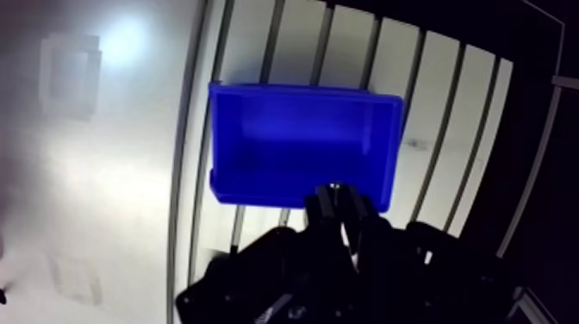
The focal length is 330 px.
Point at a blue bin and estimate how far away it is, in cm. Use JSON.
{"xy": [304, 137], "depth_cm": 33.9}
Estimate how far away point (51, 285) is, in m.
0.424
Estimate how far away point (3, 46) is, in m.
0.311
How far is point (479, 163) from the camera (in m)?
0.337
